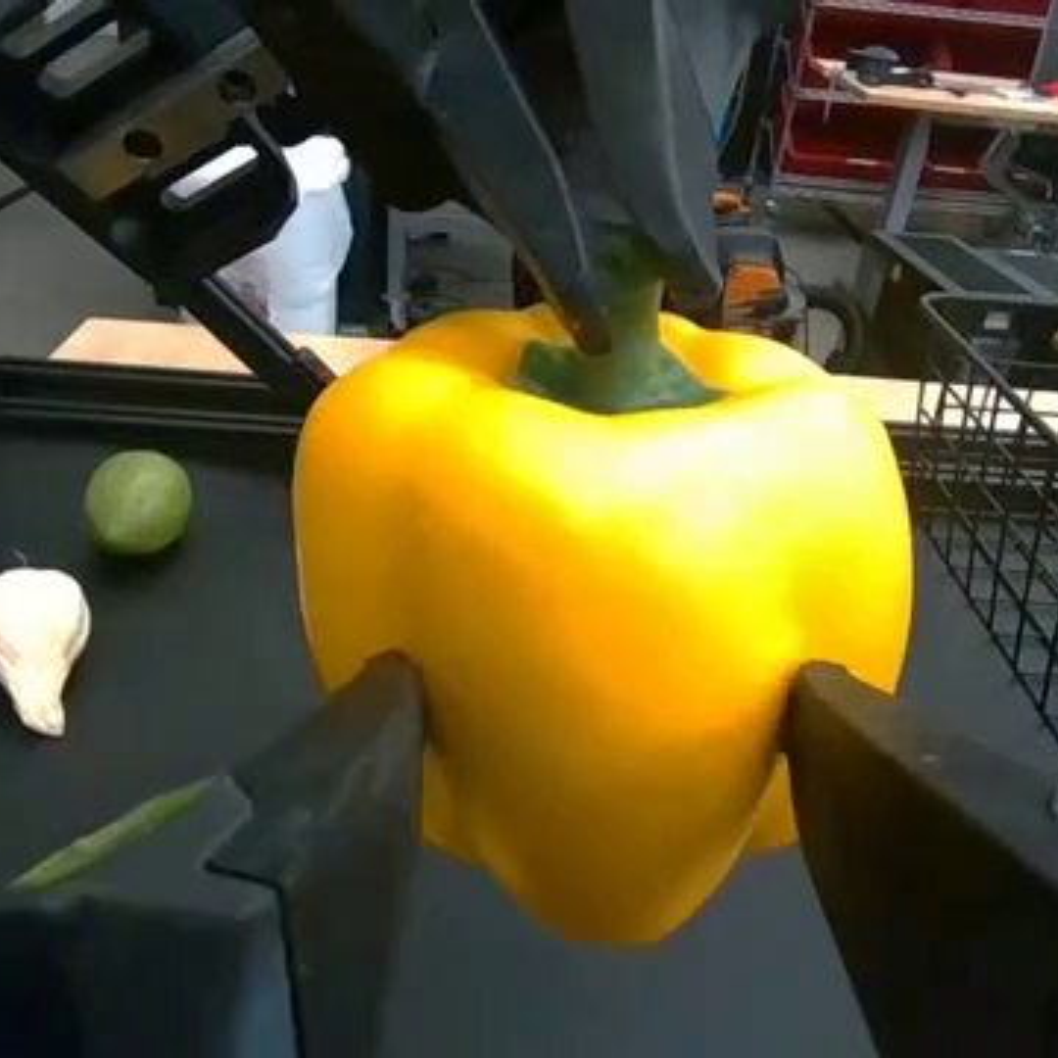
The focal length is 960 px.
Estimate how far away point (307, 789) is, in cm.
7.2
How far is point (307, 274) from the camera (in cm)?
203.1
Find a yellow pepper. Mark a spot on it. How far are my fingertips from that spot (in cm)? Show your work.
Where the fingertips would meet: at (617, 696), depth: about 10.9 cm
Yellow pepper: at (606, 562), depth: about 9.0 cm
Ahead = object depth - fingertip depth = 9.0 - 10.9 = -1.9 cm
Right of the fingertips: about -0.3 cm
Down from the fingertips: about -1.6 cm
Distance = sqrt(ahead^2 + right^2 + down^2) = sqrt((-1.9)^2 + (-0.3)^2 + (-1.6)^2) = 2.5 cm
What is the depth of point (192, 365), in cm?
62.5
